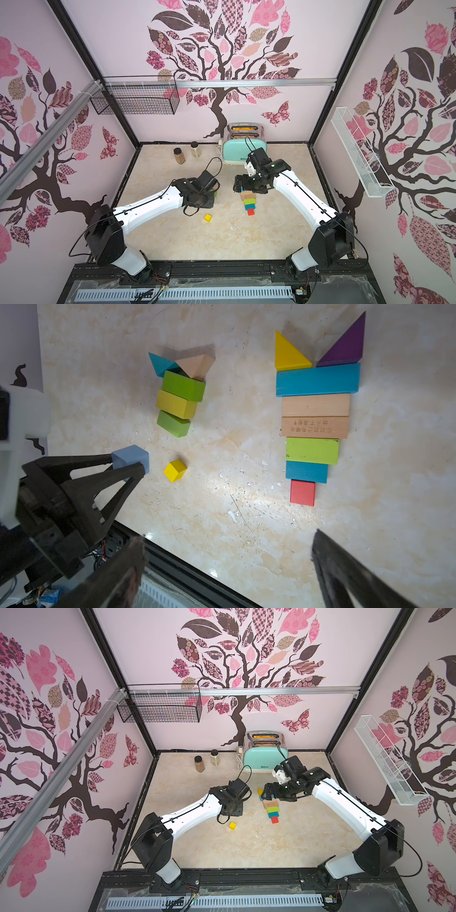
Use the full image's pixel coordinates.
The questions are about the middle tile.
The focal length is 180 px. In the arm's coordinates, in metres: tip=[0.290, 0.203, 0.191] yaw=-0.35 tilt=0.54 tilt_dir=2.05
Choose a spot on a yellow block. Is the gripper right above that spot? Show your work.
Yellow block: at (178, 403)
Spot straight below the gripper: (279, 470)
Error right in the picture ≈ -0.154 m
Error up in the picture ≈ 0.094 m
Picture right, in the arm's axes = (cos(yaw), sin(yaw)) = (cos(-0.35), sin(-0.35)) = (0.939, -0.343)
Picture up, in the arm's axes = (-sin(yaw), cos(yaw)) = (0.343, 0.939)
Move = error right · picture right + error up · picture up = -0.154 · (0.939, -0.343) + 0.094 · (0.343, 0.939) = (-0.112, 0.141) m
Target = tip + move = (0.290, 0.203) + (-0.112, 0.141) = (0.178, 0.344) m
Distance to move = √((-0.112)² + 0.141²) = 0.180 m
Lined up (within 0.02 m)? 0.180 ≥ 0.02, so no
